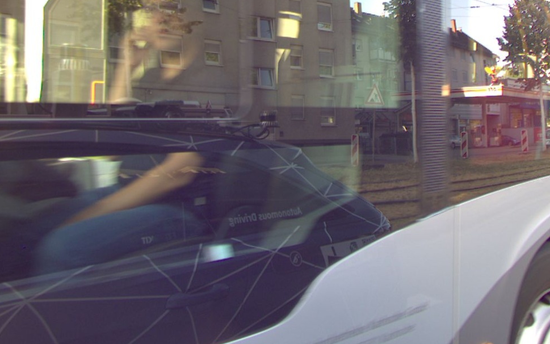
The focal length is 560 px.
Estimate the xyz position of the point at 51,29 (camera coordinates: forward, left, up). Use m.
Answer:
(1.03, 0.41, 0.25)

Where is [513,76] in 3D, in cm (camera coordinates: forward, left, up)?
(251, -108, 41)

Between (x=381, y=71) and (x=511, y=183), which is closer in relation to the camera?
(x=381, y=71)

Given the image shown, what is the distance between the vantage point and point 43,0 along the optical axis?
1008 millimetres

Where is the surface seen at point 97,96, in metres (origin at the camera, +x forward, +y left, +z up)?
(1.13, 0.36, 0.15)

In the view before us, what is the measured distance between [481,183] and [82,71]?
16.6 feet

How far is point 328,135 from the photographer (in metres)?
4.90

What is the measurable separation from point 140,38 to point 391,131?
2.02 m

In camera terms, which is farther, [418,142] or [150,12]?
[418,142]

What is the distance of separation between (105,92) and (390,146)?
2092mm

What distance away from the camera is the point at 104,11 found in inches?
44.3

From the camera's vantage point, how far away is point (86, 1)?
3.34 ft

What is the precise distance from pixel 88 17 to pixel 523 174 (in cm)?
500

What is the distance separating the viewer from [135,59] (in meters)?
1.15

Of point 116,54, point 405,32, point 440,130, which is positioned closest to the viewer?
point 116,54

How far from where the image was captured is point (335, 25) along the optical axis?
1.58m

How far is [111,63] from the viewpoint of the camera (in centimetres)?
115

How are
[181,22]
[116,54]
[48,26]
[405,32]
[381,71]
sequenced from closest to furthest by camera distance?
[48,26]
[116,54]
[181,22]
[405,32]
[381,71]

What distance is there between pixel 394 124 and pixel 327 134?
1859mm

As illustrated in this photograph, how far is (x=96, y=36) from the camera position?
43.6 inches

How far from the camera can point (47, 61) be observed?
45.5 inches

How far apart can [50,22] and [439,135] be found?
208cm

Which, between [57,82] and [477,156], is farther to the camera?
[477,156]
